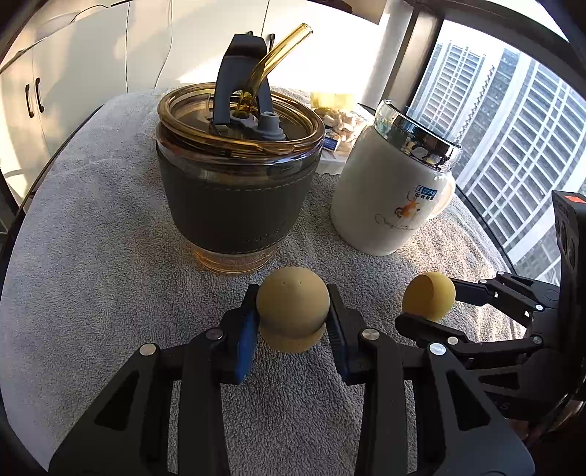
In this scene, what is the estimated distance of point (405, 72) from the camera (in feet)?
1.76

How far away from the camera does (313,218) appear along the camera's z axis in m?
0.21

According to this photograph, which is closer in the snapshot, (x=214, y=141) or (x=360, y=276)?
(x=214, y=141)

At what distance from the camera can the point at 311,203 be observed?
8.80 inches

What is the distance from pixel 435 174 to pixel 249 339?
0.498ft

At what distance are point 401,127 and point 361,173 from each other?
0.05 meters

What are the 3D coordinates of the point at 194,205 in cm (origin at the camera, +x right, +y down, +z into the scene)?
(-4.4, -1.3, 9.5)

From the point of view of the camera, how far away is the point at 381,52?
0.54 metres

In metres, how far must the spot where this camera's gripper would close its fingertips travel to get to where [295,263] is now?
0.04

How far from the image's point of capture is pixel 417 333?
0.389ft

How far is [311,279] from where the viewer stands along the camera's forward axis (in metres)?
0.10

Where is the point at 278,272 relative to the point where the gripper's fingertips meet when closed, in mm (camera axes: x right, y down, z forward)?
(-6, -17, -27)

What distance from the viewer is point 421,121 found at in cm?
12.7

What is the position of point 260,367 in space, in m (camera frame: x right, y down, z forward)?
(-0.018, 0.081, 0.119)

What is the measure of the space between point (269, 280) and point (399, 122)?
0.421 ft

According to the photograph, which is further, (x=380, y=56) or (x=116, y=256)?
(x=380, y=56)

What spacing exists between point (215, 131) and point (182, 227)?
56mm

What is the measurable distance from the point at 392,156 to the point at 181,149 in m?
0.13

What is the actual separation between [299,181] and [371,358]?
79mm

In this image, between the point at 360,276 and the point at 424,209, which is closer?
the point at 424,209

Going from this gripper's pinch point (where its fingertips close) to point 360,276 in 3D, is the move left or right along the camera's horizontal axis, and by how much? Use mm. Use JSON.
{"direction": "right", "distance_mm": 57}

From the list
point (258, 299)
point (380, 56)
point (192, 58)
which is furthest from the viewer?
point (380, 56)

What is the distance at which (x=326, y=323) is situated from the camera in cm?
10.3

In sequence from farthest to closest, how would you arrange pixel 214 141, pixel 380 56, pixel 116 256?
1. pixel 380 56
2. pixel 116 256
3. pixel 214 141

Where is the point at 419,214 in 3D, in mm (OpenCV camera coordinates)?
(98, -15, 153)

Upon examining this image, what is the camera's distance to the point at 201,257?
5.78 inches

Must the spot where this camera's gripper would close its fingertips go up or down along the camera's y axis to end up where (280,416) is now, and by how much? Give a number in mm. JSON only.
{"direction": "down", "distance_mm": 73}
